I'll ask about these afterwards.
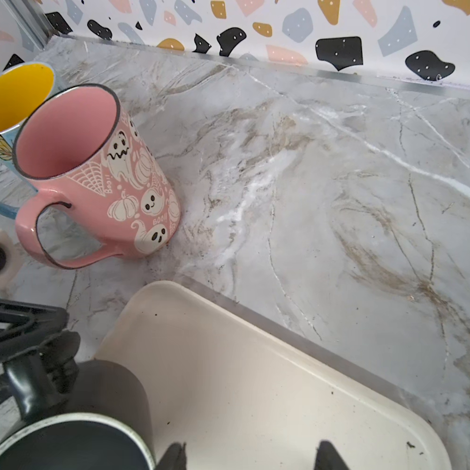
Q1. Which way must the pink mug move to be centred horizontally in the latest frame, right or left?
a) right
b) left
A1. a) right

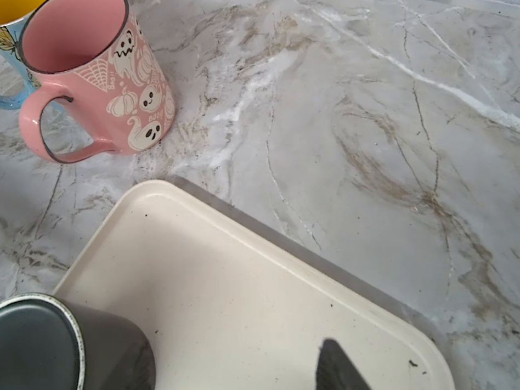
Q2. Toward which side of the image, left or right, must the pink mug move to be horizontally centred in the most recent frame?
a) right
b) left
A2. a) right

